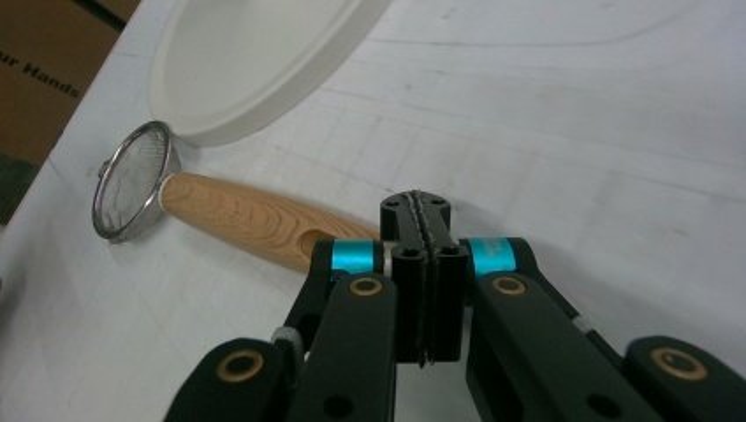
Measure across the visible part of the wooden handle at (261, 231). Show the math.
Real span ≈ 2.2 cm
Edge pixels: (254, 253), (275, 195)
Span in pixels = √((275 − 254)² + (253 − 195)²) = 62 px
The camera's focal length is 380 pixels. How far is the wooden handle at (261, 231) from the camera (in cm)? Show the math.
Distance from the camera = focal length × real span ÷ span in pixels = 380 × 2.2 ÷ 62 = 13.5 cm
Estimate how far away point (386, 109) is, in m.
0.139
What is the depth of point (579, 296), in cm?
8.5
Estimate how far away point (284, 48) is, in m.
0.174
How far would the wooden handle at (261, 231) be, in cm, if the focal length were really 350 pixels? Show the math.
Distance from the camera = focal length × real span ÷ span in pixels = 350 × 2.2 ÷ 62 = 12.4 cm
